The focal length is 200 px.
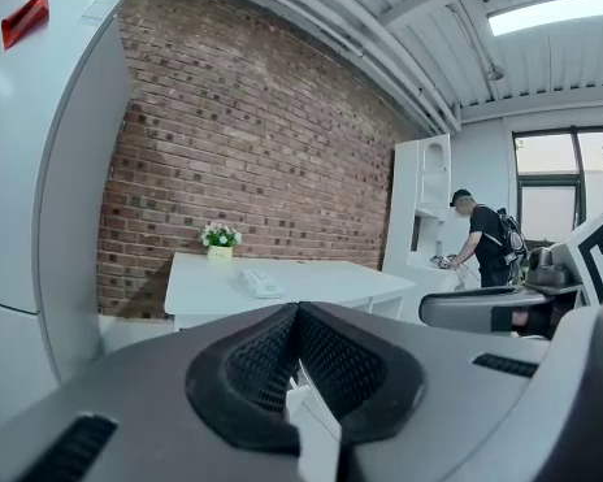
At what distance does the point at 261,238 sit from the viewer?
1168 millimetres

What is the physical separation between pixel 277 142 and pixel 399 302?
1.227 metres

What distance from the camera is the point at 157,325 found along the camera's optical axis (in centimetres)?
87.7

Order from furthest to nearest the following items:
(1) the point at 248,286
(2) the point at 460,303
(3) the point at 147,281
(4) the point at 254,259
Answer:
(4) the point at 254,259
(3) the point at 147,281
(1) the point at 248,286
(2) the point at 460,303

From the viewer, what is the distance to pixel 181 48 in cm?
64.6

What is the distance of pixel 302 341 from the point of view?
0.358ft

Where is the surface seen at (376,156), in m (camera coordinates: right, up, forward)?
(0.711, 0.775, 1.666)

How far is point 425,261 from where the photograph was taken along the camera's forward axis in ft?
5.773

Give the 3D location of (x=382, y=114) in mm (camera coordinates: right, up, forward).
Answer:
(845, 1250, 1659)

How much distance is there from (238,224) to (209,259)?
0.265 m

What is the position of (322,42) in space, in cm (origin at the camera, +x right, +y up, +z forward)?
(20.2, 162.8, 112.9)

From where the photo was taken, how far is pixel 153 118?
0.697 meters

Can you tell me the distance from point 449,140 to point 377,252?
1213 mm

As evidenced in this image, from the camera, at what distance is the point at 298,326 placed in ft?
0.359

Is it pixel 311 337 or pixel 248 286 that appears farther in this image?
pixel 248 286

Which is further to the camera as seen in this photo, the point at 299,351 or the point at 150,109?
the point at 150,109

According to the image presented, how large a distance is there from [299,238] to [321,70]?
1312mm

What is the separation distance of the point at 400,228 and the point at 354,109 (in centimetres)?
114.6

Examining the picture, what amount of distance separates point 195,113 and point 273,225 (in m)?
0.780

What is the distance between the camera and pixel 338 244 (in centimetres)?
154.6

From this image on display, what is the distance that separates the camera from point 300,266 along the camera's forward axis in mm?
1150

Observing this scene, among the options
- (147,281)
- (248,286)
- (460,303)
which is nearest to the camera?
(460,303)

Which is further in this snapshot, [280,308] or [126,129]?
[126,129]
